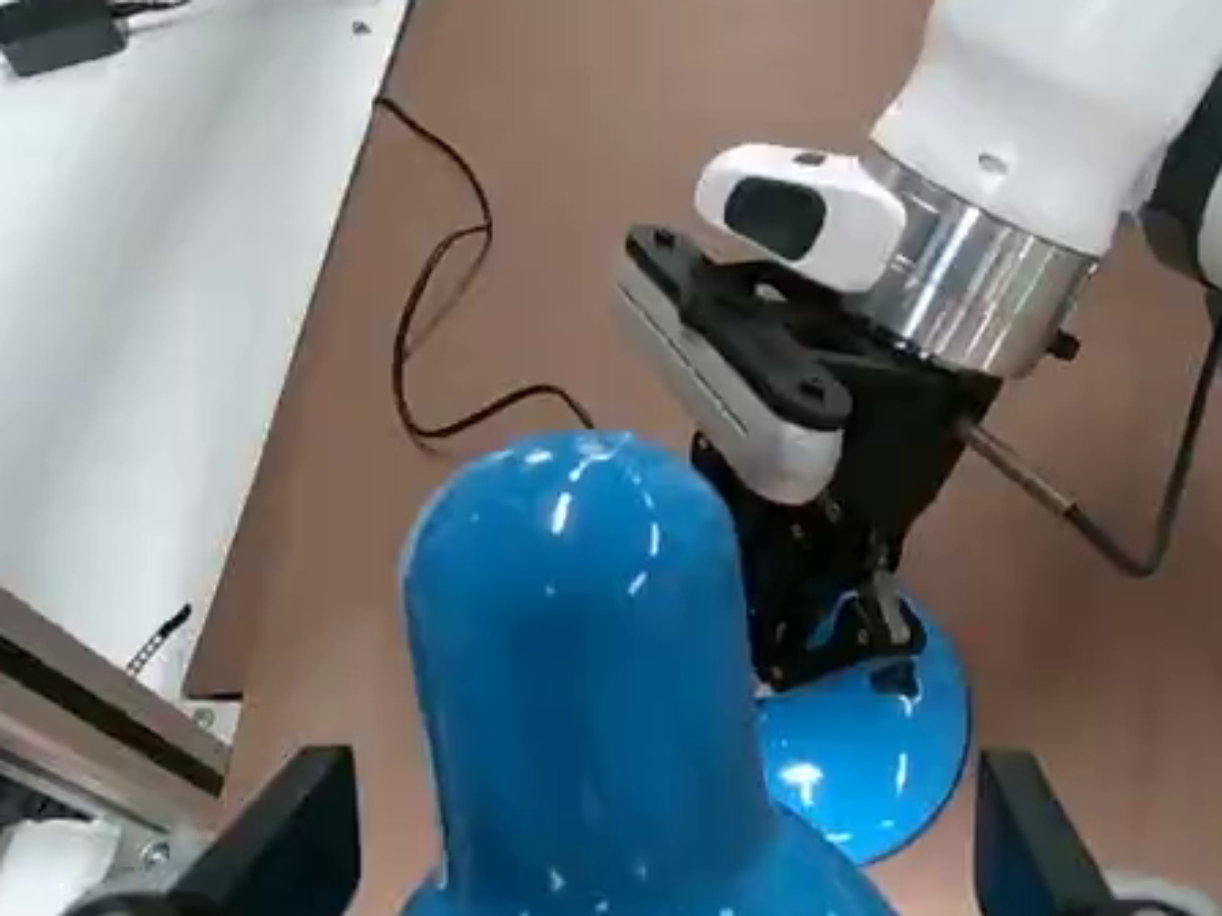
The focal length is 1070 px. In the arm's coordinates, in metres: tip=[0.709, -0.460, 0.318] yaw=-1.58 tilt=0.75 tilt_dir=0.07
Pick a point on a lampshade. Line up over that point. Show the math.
Lampshade: pixel (668, 832)
Spot straight below the gripper: (673, 766)
Offset right in the picture ~ 0.003 m
Offset up in the picture ~ -0.015 m
Picture right, in the arm's axes = (cos(yaw), sin(yaw)) = (cos(-1.58), sin(-1.58)) = (-0.009, -1.000)
Picture up, in the arm's axes = (-sin(yaw), cos(yaw)) = (1.000, -0.009)
Move = offset right * picture right + offset up * picture up = 0.003 * (-0.009, -1.000) + (-0.015) * (1.000, -0.009) = (-0.015, -0.003) m
New position = tip + move = (0.709, -0.460) + (-0.015, -0.003) = (0.694, -0.463) m
Distance to move = sqrt((-0.015)**2 + (-0.003)**2) = 0.015 m
Lined up before the move (within 0.02 m)? 0.015 < 0.02, so yes
